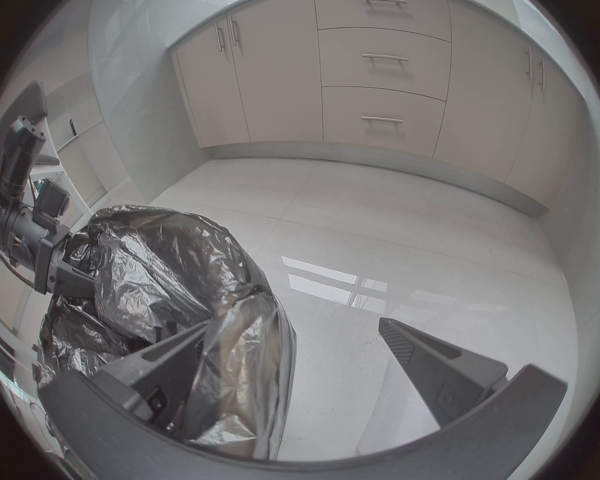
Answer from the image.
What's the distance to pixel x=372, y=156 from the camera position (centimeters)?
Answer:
around 63.7 cm
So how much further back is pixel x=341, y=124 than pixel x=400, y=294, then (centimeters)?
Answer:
around 26.1 cm
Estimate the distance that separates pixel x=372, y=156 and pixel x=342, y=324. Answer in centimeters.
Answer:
around 67.2 cm
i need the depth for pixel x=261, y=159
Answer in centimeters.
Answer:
around 84.3 cm
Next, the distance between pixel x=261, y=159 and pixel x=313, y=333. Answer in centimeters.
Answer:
around 87.1 cm
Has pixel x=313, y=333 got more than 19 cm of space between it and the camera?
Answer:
yes
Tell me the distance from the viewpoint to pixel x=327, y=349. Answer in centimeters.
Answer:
around 24.5 cm
